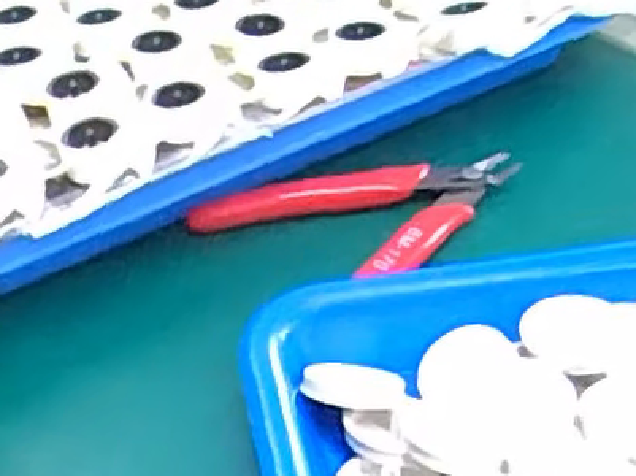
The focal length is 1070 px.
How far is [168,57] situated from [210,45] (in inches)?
0.94

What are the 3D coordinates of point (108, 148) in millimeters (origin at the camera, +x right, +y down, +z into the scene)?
(-77, -33, 386)

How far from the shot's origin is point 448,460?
300mm

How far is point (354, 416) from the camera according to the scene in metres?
0.316

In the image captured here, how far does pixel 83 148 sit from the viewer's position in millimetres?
385

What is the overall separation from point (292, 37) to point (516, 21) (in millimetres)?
98

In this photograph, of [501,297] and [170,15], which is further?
[170,15]

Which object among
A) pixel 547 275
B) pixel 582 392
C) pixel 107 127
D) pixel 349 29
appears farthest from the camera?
pixel 349 29

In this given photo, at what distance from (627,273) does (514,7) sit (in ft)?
0.514

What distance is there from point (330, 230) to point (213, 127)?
6.0cm

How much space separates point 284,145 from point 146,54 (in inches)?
3.29

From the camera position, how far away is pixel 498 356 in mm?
329

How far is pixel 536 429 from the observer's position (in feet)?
1.006

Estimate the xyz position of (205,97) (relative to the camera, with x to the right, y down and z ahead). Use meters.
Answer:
(-0.043, -0.054, 0.406)

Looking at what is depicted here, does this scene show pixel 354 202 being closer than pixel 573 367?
No

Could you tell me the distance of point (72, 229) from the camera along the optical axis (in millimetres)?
345

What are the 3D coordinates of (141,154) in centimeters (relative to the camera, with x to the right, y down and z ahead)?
(-6.7, -3.2, 40.1)

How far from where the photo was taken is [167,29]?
1.488ft

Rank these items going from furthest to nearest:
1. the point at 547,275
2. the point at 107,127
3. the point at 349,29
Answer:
1. the point at 349,29
2. the point at 107,127
3. the point at 547,275

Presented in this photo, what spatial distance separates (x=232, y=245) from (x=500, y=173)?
109 millimetres

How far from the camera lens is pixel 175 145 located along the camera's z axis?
0.406m

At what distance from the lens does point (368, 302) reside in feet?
1.125

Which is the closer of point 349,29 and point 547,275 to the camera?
point 547,275
